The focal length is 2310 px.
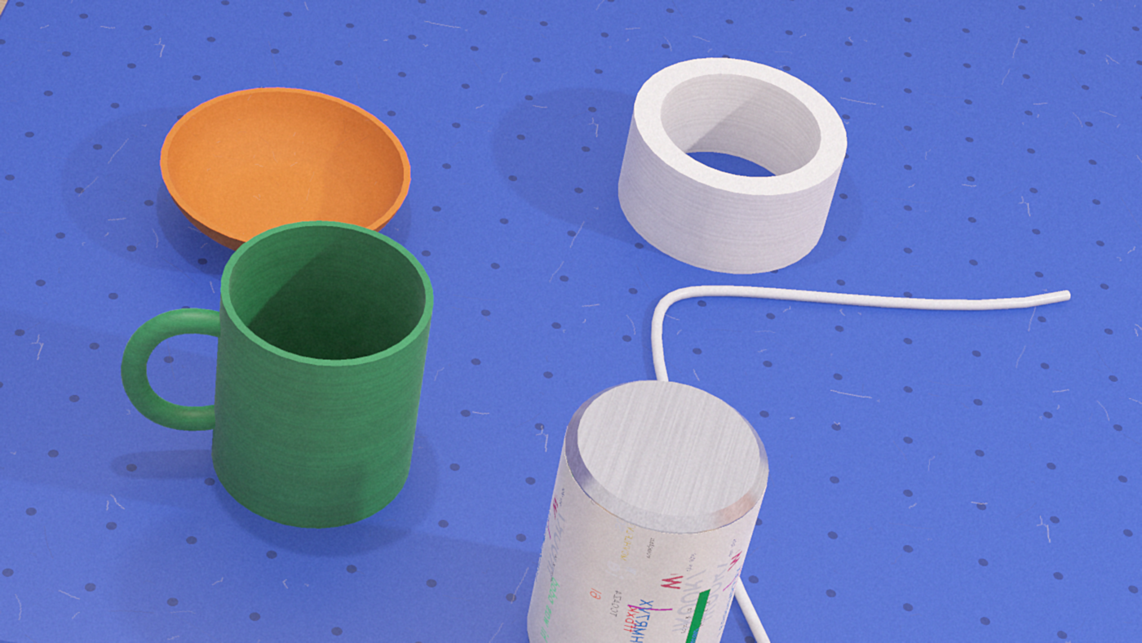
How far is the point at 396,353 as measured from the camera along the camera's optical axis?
864 mm

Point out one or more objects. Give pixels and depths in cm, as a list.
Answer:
- bowl (282, 164): 106.6 cm

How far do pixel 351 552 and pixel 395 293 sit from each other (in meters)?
0.104

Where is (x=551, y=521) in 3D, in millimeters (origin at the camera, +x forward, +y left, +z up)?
(841, 7, -73)

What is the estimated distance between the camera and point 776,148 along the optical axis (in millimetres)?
1112

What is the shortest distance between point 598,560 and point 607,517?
0.074 ft

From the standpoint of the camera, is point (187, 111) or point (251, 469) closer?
point (251, 469)

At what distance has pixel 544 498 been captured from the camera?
3.097 feet

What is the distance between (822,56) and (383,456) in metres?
0.406

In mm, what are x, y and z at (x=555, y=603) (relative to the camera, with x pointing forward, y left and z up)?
(850, 6, -104)

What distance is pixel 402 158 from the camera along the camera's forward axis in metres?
1.042

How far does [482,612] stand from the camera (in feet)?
2.940

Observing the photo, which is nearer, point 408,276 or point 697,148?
point 408,276

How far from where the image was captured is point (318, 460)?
88.8 centimetres

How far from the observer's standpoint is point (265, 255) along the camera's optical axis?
0.906m

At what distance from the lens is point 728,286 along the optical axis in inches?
41.29

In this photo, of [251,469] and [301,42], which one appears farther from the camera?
[301,42]

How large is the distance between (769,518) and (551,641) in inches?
5.28
